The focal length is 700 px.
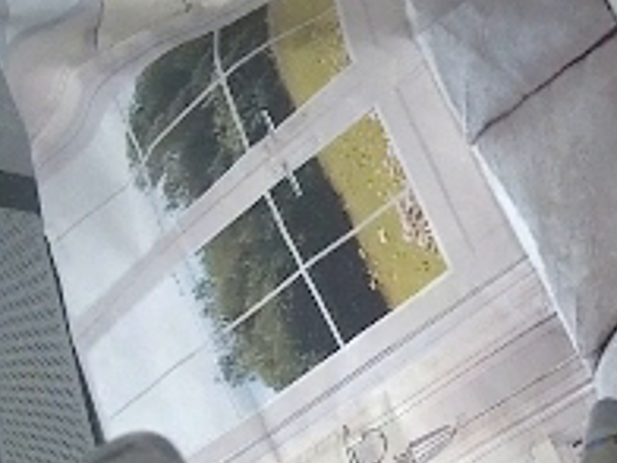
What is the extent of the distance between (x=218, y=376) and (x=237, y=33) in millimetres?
308

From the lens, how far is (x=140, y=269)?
80.0cm

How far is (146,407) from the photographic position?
0.78 m

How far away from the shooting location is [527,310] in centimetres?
53.9

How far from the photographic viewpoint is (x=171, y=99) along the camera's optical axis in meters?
0.80

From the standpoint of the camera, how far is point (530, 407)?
52.5 cm

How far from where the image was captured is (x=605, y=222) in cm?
50.2

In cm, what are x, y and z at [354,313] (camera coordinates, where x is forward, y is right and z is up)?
(64.1, 4.2, -6.6)

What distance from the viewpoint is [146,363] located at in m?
0.78

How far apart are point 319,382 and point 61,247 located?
358mm

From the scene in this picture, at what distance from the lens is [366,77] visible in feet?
2.12

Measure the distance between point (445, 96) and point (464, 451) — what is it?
272mm

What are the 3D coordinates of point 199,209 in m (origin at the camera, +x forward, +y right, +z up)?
(0.751, -0.092, 0.015)

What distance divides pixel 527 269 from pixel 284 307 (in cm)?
24.0

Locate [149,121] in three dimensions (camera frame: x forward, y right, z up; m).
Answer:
(0.816, -0.142, 0.095)

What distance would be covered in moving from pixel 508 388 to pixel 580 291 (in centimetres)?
9.5

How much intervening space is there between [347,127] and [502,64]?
0.493 feet

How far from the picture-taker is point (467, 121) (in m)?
0.58
